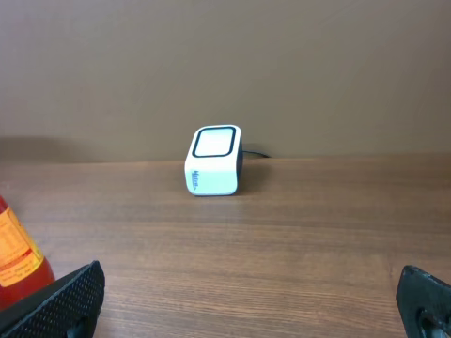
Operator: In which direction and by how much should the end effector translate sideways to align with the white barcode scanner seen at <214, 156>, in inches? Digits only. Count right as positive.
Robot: -2.5
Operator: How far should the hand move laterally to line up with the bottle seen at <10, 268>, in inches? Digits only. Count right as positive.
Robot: -9.5
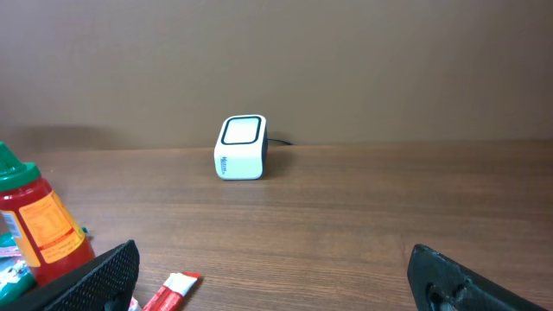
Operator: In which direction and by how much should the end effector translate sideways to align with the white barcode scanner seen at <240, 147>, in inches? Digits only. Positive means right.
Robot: -2.5
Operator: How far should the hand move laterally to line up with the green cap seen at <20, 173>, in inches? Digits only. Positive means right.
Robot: -10.0
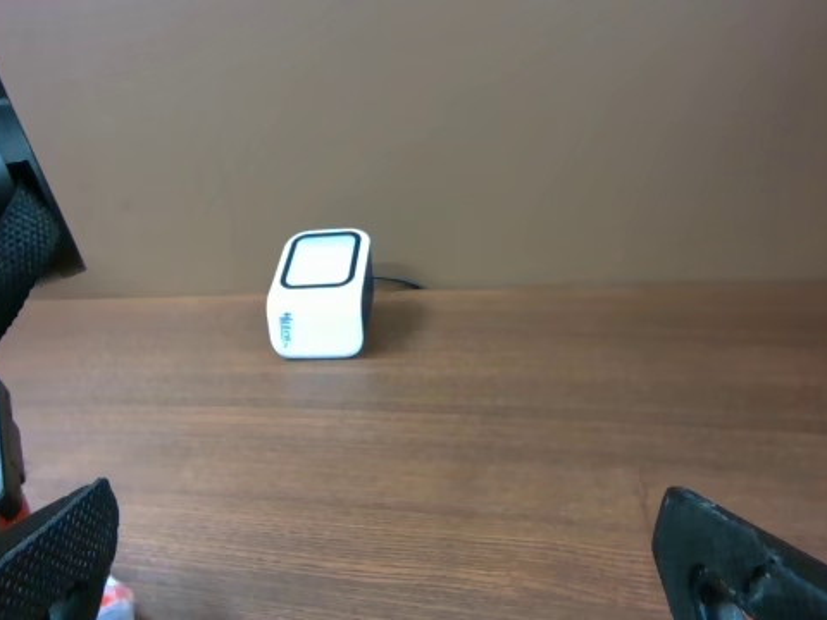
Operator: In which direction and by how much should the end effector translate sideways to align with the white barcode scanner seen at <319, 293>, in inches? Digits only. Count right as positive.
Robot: -2.5
